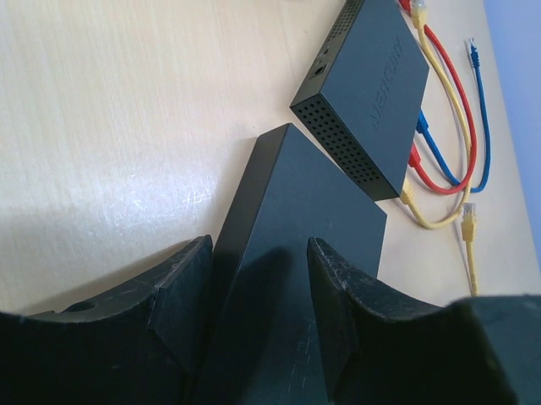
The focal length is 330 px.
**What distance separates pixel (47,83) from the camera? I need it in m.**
0.118

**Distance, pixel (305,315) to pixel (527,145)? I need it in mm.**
666

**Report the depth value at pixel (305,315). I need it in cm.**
15.4

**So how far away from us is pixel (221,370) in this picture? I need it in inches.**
4.8

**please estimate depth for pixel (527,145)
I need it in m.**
0.608

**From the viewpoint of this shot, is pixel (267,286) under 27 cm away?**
Yep

